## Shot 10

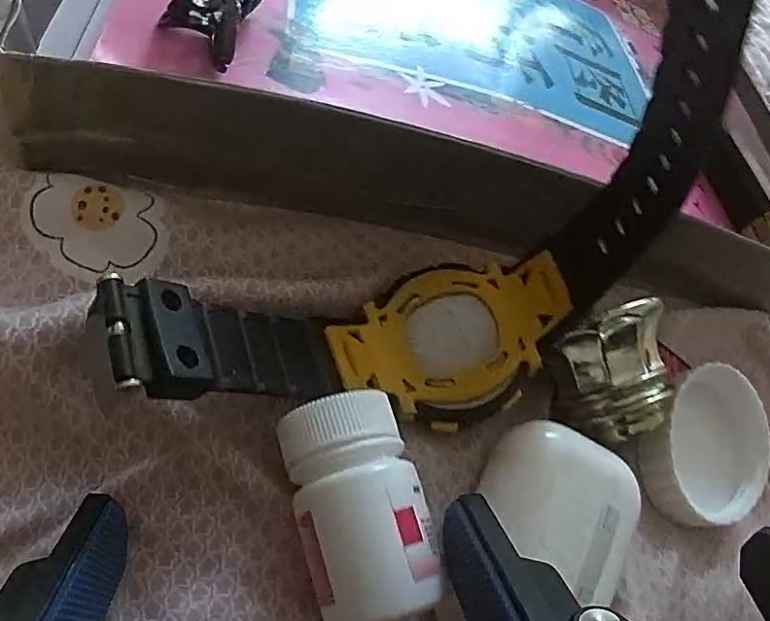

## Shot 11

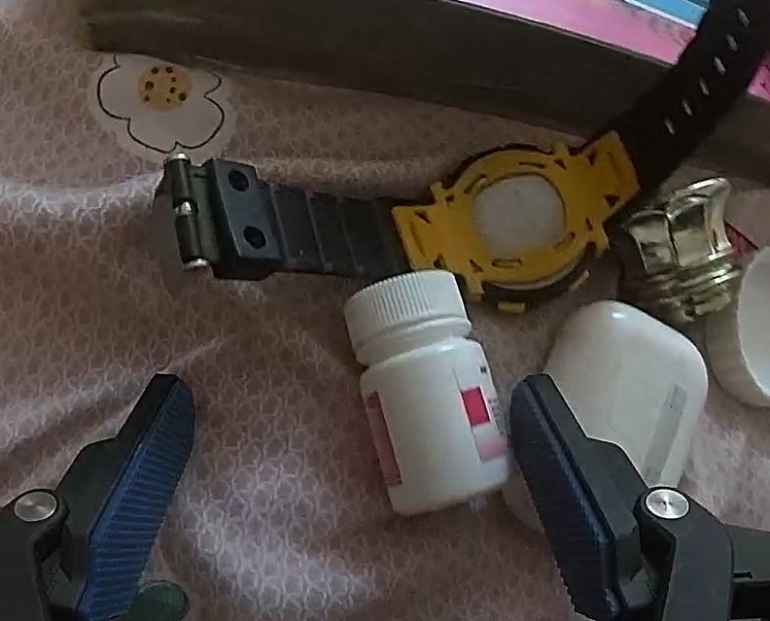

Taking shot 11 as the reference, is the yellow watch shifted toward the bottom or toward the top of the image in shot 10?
toward the bottom
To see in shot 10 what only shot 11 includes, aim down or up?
down
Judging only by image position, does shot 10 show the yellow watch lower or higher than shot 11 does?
lower
